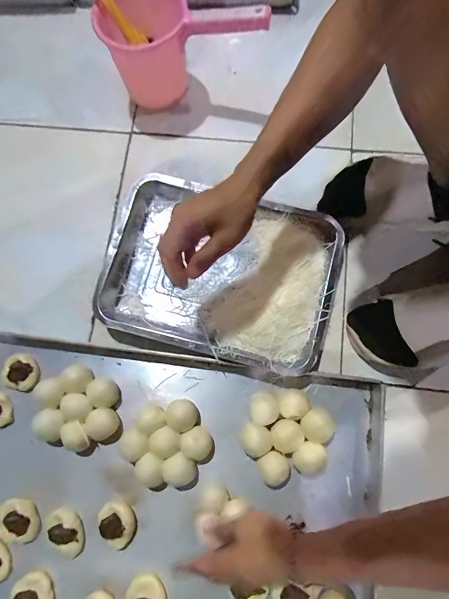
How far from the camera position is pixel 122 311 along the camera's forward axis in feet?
1.60

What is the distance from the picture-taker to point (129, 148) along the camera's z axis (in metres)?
0.57

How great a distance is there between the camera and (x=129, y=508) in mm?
420

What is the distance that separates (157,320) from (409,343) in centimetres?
37.2

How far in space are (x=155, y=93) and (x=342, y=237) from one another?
397 millimetres

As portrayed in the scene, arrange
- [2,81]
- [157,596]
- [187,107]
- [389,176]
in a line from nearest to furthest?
[157,596] → [389,176] → [187,107] → [2,81]

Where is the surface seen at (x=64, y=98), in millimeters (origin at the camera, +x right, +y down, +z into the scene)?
(-392, -486, 788)

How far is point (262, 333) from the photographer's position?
1.460 ft

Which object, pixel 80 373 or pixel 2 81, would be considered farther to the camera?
pixel 2 81

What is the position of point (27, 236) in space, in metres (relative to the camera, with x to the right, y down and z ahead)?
(-0.450, -0.140, 0.712)

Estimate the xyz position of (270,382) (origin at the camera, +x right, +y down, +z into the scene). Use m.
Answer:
(0.071, 0.130, 0.468)

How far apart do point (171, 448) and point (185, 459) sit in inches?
1.02

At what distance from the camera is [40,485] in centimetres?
45.6

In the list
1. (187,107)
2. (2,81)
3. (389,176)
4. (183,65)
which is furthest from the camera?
(2,81)

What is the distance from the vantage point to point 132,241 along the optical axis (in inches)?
20.05

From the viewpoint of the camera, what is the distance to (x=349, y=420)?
0.46m

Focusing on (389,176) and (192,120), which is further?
(192,120)

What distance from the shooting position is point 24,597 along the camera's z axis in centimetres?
38.9

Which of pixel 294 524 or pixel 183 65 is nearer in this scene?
pixel 294 524

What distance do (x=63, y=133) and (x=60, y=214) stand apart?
0.599 ft

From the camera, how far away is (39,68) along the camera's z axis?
0.71 meters

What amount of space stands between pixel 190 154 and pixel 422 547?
60.2cm

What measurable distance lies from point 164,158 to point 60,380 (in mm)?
415
